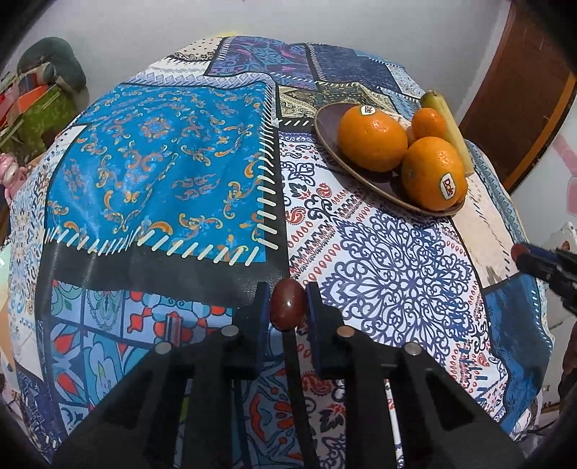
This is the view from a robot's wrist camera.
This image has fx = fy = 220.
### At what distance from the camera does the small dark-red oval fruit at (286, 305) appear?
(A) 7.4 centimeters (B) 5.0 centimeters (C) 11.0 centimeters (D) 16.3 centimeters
C

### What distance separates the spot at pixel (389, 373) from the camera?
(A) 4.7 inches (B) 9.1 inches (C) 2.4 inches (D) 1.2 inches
C

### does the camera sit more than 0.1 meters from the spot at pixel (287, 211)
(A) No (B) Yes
B

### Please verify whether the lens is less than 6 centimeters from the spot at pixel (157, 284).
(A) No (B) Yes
A

